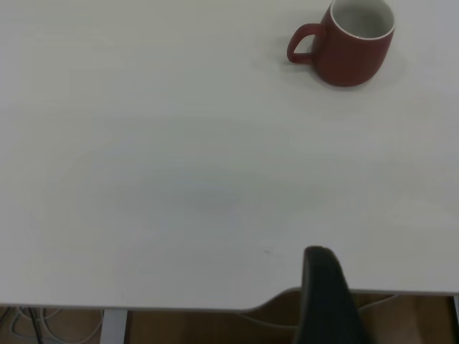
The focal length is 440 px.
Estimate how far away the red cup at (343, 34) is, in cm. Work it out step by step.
Real size ≈ 9.1 cm
Opposite edges: (321, 22), (384, 58)
Apparent size = sqrt((384 - 321)^2 + (58 - 22)^2) = 73 px
Distance from the camera = focal length * real size / apparent size = 440 * 9.1 / 73 = 54.8 cm
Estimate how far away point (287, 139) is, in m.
0.536
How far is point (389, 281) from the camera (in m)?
0.467
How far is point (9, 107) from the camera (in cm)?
53.0
